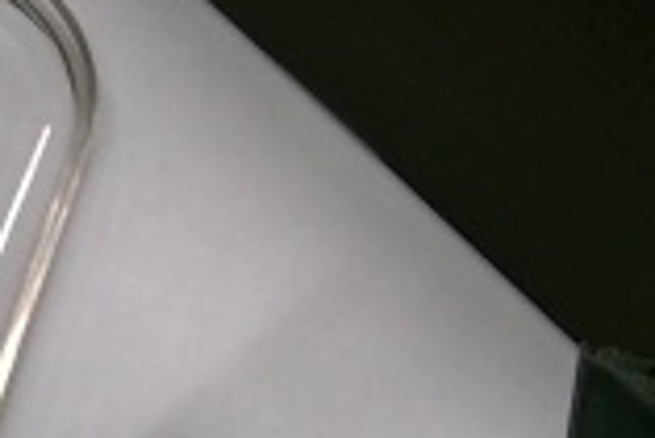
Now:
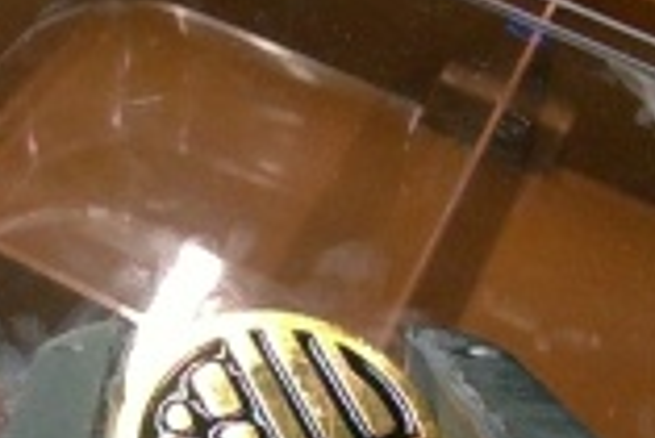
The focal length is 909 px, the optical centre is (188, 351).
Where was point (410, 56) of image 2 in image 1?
out of view
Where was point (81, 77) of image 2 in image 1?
out of view
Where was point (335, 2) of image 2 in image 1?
out of view
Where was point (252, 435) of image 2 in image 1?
out of view
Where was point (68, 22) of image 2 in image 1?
out of view
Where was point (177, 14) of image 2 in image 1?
out of view
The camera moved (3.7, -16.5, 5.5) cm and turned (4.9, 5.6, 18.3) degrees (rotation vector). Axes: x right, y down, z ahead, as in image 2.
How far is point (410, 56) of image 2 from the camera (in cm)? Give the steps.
Match in image 1: out of view, so can't triangulate
Estimated depth ≈ 22.8 cm
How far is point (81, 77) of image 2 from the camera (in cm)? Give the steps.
Match in image 1: out of view, so can't triangulate
Estimated depth ≈ 24.2 cm
